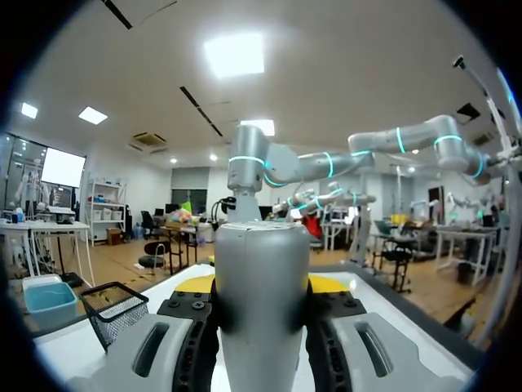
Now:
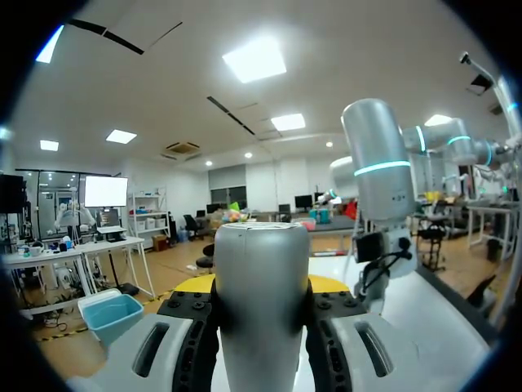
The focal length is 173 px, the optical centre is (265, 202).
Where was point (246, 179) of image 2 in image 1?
[209, 182]
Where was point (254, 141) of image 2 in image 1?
[220, 143]
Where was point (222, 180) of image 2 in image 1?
[184, 181]
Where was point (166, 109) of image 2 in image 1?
[139, 95]
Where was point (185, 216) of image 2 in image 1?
[143, 213]
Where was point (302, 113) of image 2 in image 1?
[273, 119]
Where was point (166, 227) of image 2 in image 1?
[122, 221]
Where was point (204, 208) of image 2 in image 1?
[163, 207]
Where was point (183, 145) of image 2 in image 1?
[150, 136]
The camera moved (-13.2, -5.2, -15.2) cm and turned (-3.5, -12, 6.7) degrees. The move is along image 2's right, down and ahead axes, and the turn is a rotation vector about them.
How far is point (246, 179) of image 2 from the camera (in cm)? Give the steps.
Same point in image 1: (209, 182)
Lens distortion: small
With the camera's turn undone = (209, 182) rotated by (3.5, 12, -6.7) degrees = (244, 177)
Disparity in x = 244 − 246 = -2 px, too small to triangulate
Depth by eye ≈ 550.6 cm
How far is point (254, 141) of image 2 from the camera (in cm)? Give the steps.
Same point in image 1: (220, 143)
Lens distortion: small
With the camera's turn undone = (220, 143) rotated by (3.5, 12, -6.7) degrees = (250, 137)
Disparity in x = 250 − 254 = -4 px, too small to triangulate
Depth by eye ≈ 411.5 cm
